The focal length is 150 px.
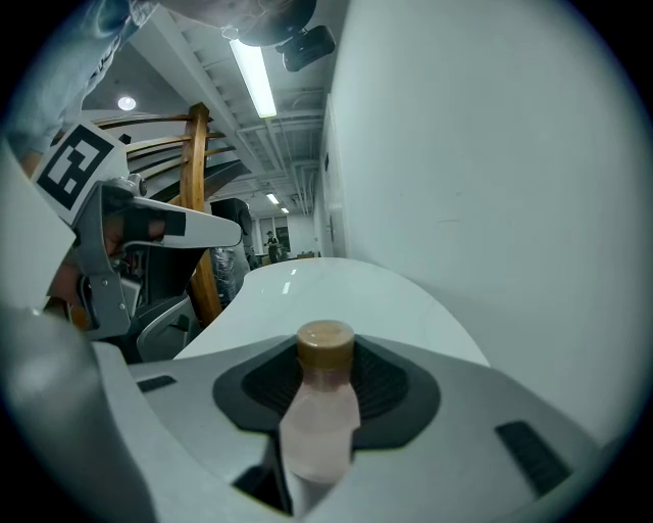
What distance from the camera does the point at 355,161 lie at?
2.173 ft

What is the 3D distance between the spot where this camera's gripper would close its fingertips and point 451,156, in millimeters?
337

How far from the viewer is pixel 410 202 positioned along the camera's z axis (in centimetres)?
34.7

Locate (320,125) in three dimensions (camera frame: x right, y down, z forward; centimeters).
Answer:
(-7.1, -140.1, 133.0)

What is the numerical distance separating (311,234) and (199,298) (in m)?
2.148

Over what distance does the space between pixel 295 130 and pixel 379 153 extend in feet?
4.840

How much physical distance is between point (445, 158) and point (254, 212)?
2978mm

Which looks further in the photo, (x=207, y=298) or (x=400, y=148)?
(x=207, y=298)

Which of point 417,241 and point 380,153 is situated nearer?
point 417,241

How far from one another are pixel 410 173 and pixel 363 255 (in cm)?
46.9

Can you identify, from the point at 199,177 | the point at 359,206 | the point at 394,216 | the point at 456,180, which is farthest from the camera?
the point at 199,177

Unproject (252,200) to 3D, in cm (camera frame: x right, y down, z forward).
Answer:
(-136.2, -103.7, 254.3)

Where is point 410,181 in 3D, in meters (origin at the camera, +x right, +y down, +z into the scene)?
(0.204, -0.188, 0.329)

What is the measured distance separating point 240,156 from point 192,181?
0.927 m

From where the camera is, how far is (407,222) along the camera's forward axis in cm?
37.3

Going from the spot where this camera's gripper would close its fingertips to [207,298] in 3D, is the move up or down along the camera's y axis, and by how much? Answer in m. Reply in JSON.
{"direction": "down", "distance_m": 0.250}

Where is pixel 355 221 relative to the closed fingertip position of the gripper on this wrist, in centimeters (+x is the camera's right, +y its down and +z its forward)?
(15.9, -25.3, 71.1)

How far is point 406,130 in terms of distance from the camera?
28.8 centimetres

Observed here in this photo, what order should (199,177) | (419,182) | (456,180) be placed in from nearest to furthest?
(456,180), (419,182), (199,177)

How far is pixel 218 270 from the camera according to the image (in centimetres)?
128.9

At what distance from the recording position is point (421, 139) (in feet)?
0.831

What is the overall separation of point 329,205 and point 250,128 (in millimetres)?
1179

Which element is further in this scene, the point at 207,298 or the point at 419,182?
the point at 207,298

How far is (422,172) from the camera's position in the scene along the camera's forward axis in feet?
0.923

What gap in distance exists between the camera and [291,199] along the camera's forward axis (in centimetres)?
258.3

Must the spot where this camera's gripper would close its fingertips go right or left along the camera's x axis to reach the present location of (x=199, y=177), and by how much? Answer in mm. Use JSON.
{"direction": "left", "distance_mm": 948}

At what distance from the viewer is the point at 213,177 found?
47.66 inches
